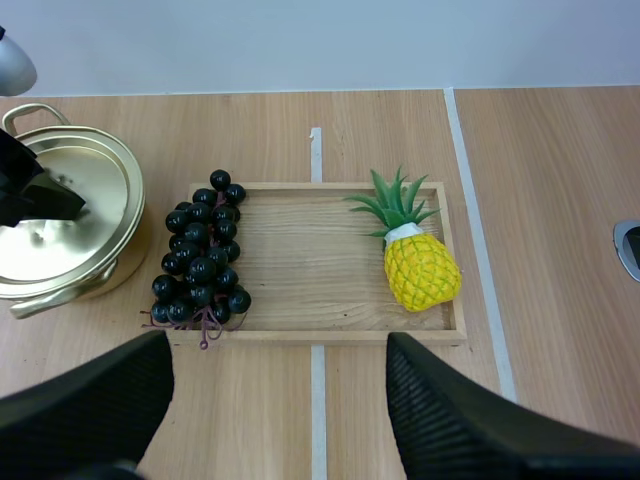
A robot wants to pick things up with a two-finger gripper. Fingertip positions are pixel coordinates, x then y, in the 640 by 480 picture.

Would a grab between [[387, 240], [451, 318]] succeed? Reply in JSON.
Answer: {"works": false, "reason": "finger_hits_object"}

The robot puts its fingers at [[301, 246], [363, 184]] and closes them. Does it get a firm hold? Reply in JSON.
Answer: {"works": false, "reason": "off_balance"}

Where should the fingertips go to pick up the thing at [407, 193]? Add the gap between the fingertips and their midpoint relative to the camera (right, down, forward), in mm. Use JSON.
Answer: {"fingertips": [[369, 264], [468, 291]], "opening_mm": 89, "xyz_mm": [83, 30, 342]}

